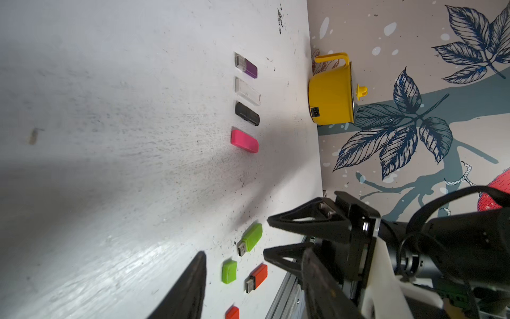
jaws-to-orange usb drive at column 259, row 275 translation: 0.8 centimetres right; 17.2 centimetres down; 9.6 centimetres forward
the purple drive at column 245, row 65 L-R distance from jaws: 1.2 centimetres left
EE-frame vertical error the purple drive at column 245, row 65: 8.0 centimetres up
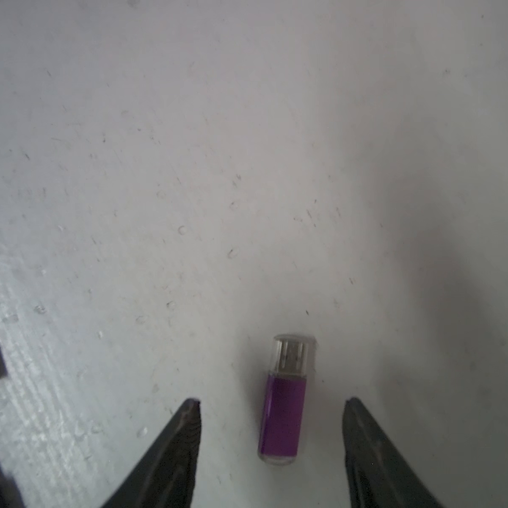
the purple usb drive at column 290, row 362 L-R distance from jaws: 0.8 centimetres right
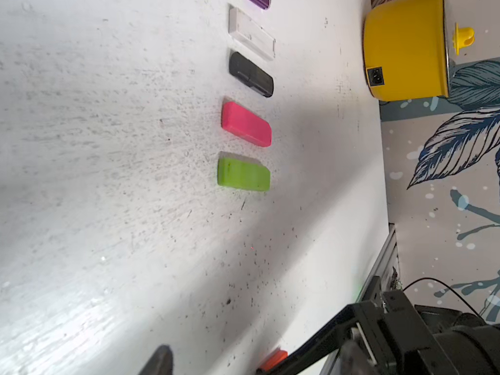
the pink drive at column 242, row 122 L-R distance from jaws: 0.9 centimetres left
